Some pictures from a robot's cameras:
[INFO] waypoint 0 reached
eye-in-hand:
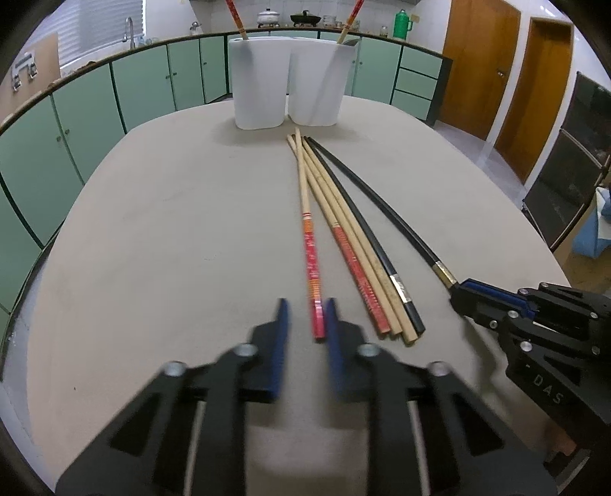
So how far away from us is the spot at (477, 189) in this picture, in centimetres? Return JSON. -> {"result_cm": 22.6}
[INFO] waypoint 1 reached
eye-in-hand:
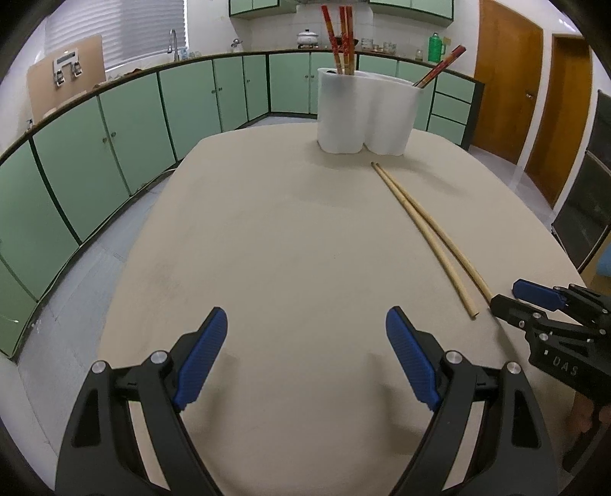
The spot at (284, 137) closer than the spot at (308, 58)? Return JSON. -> {"result": true}
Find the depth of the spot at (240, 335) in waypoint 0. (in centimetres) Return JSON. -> {"result_cm": 11.3}
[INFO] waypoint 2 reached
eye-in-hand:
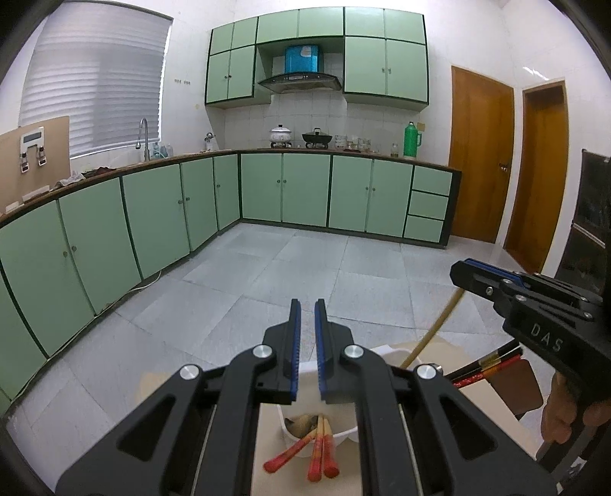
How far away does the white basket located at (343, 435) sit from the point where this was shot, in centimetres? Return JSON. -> {"result_cm": 14.3}
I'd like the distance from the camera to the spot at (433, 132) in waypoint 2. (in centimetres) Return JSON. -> {"result_cm": 201.3}
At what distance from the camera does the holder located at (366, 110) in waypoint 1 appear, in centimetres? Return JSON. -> {"result_cm": 26.8}
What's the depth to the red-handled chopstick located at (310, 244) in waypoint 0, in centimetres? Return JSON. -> {"result_cm": 14.9}
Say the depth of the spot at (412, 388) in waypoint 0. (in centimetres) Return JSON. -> {"result_cm": 6.3}
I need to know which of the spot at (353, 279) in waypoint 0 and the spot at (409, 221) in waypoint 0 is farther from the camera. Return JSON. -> {"result": "spot at (409, 221) in waypoint 0"}
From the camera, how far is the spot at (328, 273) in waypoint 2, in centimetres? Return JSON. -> {"result_cm": 155.9}
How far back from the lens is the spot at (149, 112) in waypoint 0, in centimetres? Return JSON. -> {"result_cm": 112.0}
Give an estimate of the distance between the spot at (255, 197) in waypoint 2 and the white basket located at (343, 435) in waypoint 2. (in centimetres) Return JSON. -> {"result_cm": 233.1}
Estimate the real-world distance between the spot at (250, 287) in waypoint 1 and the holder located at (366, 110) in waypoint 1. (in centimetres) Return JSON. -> {"result_cm": 26.7}
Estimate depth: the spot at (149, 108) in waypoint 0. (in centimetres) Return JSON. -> {"result_cm": 109.7}
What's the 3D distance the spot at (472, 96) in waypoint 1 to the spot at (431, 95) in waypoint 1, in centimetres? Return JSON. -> {"result_cm": 40.5}
